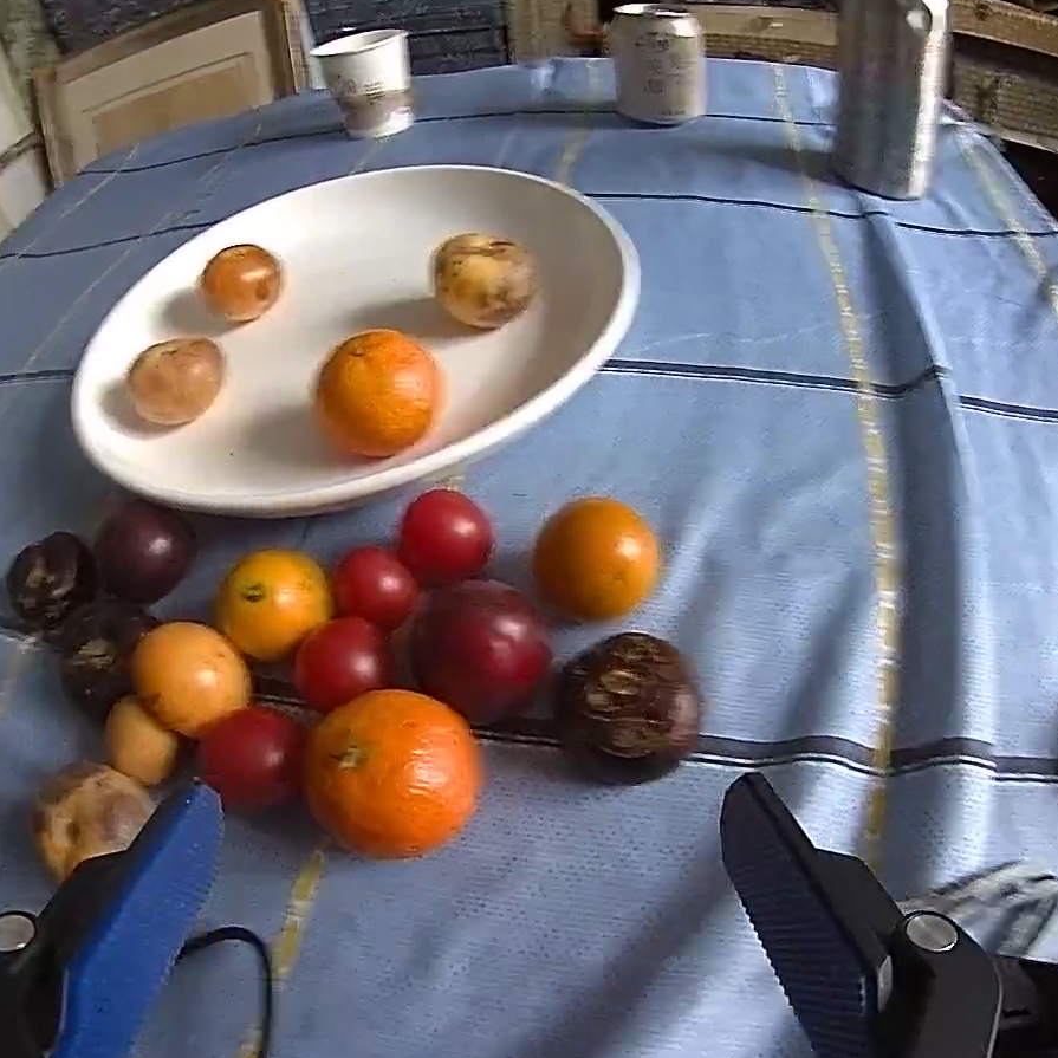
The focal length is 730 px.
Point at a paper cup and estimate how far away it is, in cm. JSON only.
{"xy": [368, 69], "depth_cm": 44.5}
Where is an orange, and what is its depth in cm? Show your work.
Pixel: (395, 773)
Edge pixels: (303, 773), (481, 773)
Size in the image = 481 - 303 = 178 px
True size ≈ 4.5 cm
Depth = focal length · true size / size in the image = 730 · 4.5 / 178 = 18.5 cm
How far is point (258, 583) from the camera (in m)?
0.21
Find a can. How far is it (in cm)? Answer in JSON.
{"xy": [657, 47], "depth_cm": 38.5}
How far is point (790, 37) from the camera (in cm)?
92.5
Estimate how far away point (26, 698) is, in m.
0.24
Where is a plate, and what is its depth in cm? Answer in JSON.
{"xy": [355, 239], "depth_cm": 36.7}
